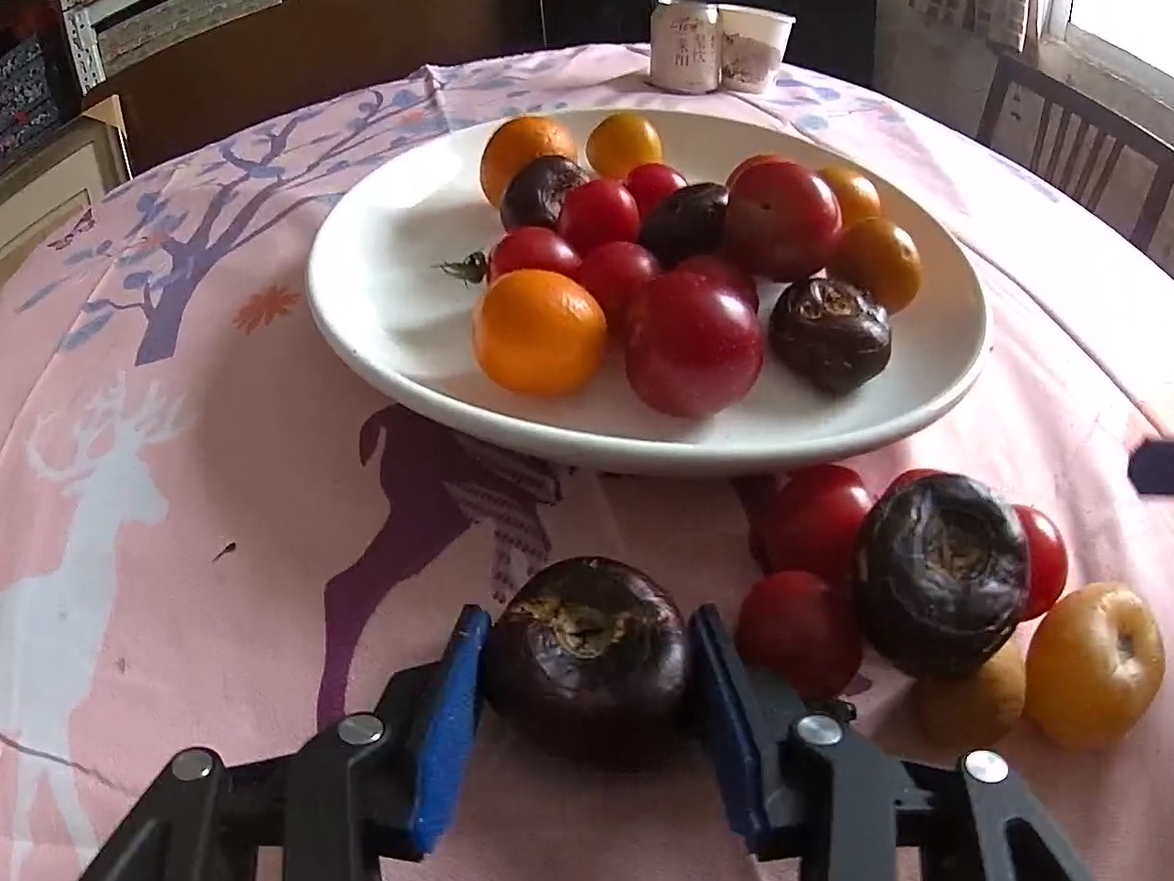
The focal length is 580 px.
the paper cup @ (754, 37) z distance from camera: 395 mm
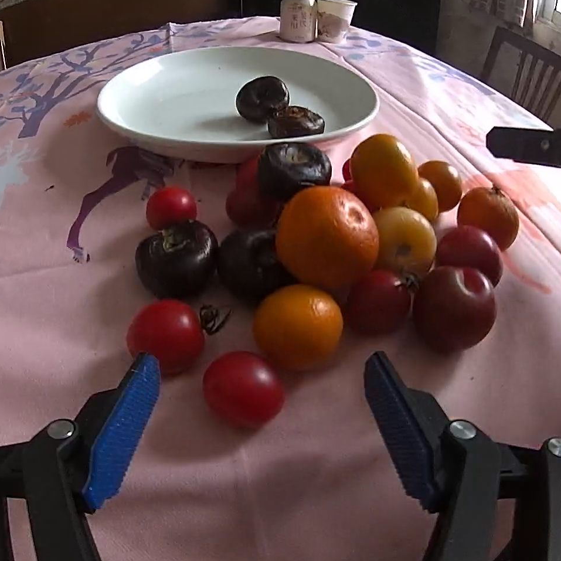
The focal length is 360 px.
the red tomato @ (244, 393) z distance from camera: 124 mm
